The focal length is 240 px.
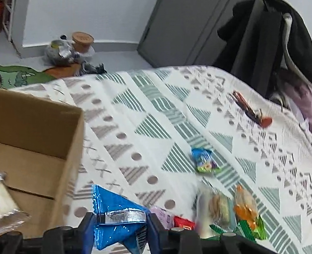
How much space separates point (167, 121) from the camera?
0.485m

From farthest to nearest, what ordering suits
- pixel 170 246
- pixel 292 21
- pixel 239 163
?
pixel 292 21 → pixel 239 163 → pixel 170 246

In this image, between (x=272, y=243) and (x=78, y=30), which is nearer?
(x=272, y=243)

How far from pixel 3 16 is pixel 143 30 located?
102.3 cm

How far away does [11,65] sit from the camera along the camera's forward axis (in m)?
1.123

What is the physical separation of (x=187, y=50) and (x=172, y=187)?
4.324ft

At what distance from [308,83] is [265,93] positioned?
239 millimetres

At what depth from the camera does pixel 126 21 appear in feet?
5.083

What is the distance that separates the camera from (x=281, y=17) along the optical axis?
0.688 metres

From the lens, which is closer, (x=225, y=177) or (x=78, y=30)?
(x=225, y=177)

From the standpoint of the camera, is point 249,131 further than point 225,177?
Yes

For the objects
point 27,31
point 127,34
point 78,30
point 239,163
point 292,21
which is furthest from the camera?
point 127,34

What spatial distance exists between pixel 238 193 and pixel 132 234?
0.291 metres

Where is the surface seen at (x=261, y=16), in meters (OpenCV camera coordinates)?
(0.408, -0.425, 0.769)

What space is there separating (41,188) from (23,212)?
0.052m

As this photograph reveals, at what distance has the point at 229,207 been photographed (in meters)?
0.315

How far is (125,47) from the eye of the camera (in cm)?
170.9

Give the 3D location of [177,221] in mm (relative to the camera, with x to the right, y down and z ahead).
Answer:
(32, 124, 298)

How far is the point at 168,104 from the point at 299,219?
395 mm

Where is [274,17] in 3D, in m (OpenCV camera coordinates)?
(0.424, -0.394, 0.699)

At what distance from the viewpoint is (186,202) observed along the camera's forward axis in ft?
1.145

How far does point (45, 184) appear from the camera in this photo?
0.274 meters

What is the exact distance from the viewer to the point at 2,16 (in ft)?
4.089
